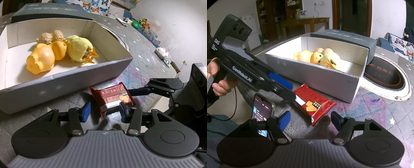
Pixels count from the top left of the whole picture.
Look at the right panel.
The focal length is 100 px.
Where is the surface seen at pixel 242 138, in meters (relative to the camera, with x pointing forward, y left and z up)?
(0.050, 0.049, -0.036)

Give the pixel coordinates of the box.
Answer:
(323, 78)

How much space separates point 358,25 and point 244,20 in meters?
4.125

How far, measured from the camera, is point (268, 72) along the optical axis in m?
0.189

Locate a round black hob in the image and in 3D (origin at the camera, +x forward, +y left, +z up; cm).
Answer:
(384, 76), at (26.0, -25.8, 4.5)

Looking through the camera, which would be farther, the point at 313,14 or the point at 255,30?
the point at 255,30

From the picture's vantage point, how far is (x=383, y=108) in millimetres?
174

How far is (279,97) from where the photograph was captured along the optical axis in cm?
22.4

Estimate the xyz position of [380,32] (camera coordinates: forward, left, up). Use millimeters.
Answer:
(1322, -1437, 1177)

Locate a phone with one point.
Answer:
(262, 108)

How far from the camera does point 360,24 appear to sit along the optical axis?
265.5 cm

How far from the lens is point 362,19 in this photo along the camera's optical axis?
2.498 metres

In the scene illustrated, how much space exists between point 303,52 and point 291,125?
19.6cm

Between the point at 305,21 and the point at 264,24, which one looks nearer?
the point at 305,21

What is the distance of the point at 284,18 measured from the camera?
3.345 meters

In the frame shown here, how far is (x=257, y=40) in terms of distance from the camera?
2.895 m

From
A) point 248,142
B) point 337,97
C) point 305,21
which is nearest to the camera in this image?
point 248,142

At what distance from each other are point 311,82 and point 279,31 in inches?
170.83

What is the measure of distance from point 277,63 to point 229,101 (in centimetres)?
156.0

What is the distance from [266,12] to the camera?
8.227 feet
